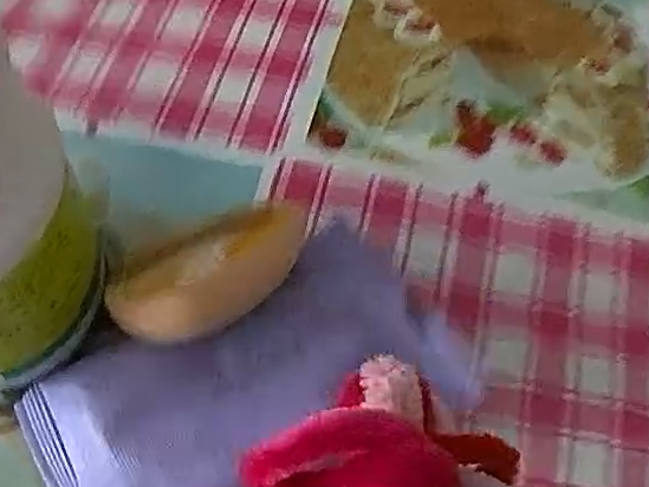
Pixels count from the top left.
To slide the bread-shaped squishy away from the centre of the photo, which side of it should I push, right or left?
right
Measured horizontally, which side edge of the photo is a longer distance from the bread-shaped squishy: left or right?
right
